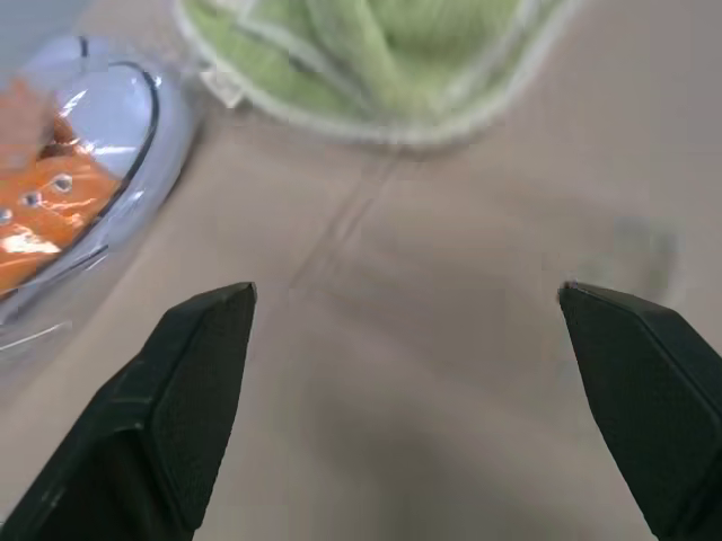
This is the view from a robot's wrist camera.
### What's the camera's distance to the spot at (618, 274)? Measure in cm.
I'd say 13.6 centimetres.

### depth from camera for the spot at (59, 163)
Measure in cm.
20.2 centimetres from the camera.

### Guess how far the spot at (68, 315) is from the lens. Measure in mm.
217 millimetres, roughly.

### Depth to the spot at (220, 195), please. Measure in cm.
About 22.4 centimetres.

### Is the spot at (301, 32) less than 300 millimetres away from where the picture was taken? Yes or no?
Yes

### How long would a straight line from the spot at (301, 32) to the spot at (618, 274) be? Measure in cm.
Estimated: 15.4 centimetres.

